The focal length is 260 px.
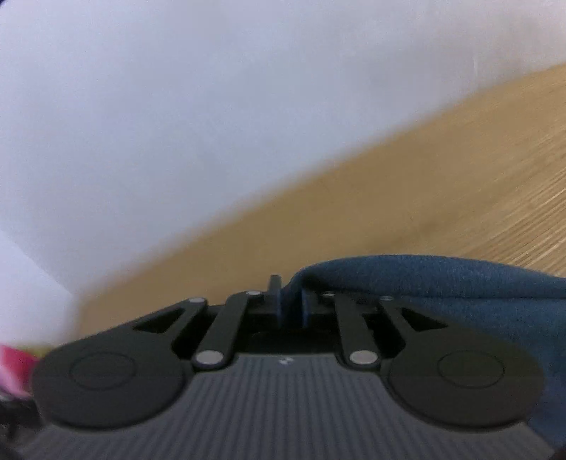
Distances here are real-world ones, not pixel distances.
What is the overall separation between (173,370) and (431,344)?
0.068 metres

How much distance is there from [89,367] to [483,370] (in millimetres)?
101

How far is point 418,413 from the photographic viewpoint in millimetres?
41

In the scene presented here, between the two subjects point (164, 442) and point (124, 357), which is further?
point (124, 357)

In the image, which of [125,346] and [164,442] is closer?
[164,442]

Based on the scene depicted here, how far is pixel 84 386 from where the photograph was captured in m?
0.042

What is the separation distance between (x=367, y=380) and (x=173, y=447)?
0.143 ft

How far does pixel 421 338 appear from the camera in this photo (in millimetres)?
65

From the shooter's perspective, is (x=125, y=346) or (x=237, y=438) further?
(x=125, y=346)

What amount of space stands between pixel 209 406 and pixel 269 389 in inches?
0.54

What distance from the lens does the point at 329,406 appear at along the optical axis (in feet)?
0.151

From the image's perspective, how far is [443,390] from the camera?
0.045 m

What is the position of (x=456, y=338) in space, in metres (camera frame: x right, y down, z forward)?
(0.049, 0.028, 0.062)

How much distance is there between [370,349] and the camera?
64 mm

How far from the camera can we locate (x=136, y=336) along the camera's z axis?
0.213 feet

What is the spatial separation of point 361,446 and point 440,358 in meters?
0.034

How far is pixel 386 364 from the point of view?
59 mm

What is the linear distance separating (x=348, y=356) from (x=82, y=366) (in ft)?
0.233

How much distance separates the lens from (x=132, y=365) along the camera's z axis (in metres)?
0.053

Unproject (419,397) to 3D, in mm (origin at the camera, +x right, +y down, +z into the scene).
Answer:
(28, 34, 45)

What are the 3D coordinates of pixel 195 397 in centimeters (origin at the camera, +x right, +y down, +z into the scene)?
(-2.0, 3.3, 4.7)
